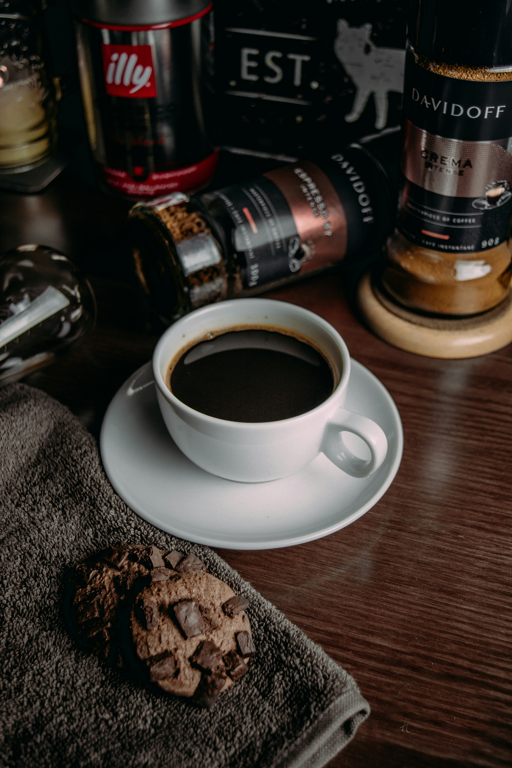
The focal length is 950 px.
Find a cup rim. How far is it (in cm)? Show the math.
Pixel: (249, 424)
Opposite edges: (153, 370), (348, 359)
Size in pixels = √((348 - 153)² + (370 - 359)²) = 195 px
Real size ≈ 9.4 cm
Distance from the camera = focal length · real size / size in pixels = 950 · 9.4 / 195 = 45.8 cm
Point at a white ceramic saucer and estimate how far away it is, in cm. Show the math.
Pixel: (233, 501)
Opposite edges: (107, 471), (392, 480)
Size in pixels = √((392 - 107)² + (480 - 471)²) = 285 px
Real size ≈ 13.7 cm
Distance from the camera = focal length · real size / size in pixels = 950 · 13.7 / 285 = 45.7 cm
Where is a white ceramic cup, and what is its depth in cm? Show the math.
Pixel: (265, 437)
Opposite edges: (160, 342), (378, 464)
Size in pixels = √((378 - 160)² + (464 - 342)²) = 250 px
Real size ≈ 11.8 cm
Distance from the camera = focal length · real size / size in pixels = 950 · 11.8 / 250 = 44.8 cm
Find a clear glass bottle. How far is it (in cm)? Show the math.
Pixel: (260, 229)
Opposite edges: (136, 269), (389, 188)
Size in pixels = √((389 - 136)² + (269 - 188)²) = 266 px
Real size ≈ 15.8 cm
Distance from the camera = focal length · real size / size in pixels = 950 · 15.8 / 266 = 56.4 cm
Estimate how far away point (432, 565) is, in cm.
44.4
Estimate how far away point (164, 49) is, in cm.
59.5
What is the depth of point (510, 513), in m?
0.468
